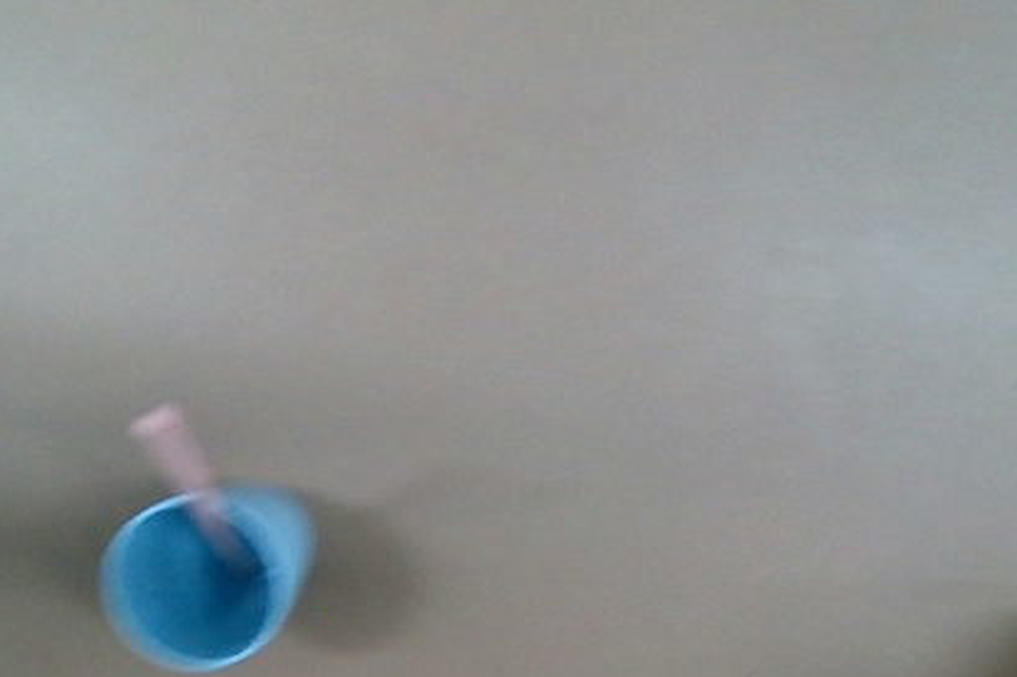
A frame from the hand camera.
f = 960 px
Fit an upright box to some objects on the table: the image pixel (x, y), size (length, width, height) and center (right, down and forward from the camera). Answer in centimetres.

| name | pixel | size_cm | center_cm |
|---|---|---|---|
| blue plastic cup | [185, 606] | [8.3, 7.8, 10.2] | [-13.5, 10.8, 46.1] |

